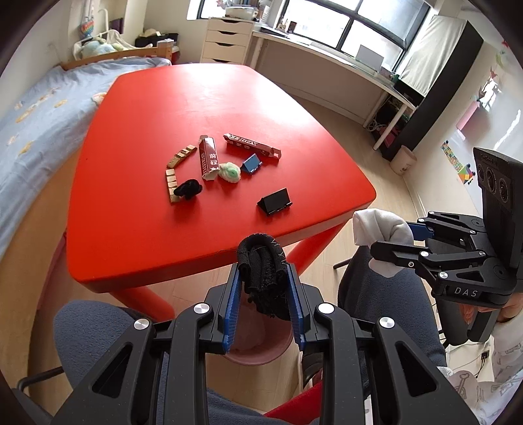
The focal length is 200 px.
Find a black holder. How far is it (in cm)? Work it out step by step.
Position in the image: (275, 201)
Opposite edges: (260, 209), (289, 196)
Size in pixels = √((289 - 260)² + (209 - 196)²) = 32 px
Real size ≈ 4.2 cm
Depth = focal length × real size / size in pixels = 200 × 4.2 / 32 = 26.2 cm
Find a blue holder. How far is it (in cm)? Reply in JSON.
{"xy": [252, 163], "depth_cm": 28.2}
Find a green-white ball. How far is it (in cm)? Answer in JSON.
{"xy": [230, 172], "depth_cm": 25.2}
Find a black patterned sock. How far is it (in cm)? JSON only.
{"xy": [261, 271], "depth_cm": 11.0}
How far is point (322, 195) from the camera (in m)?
0.30
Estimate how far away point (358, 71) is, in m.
1.04
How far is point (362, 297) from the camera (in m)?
0.29
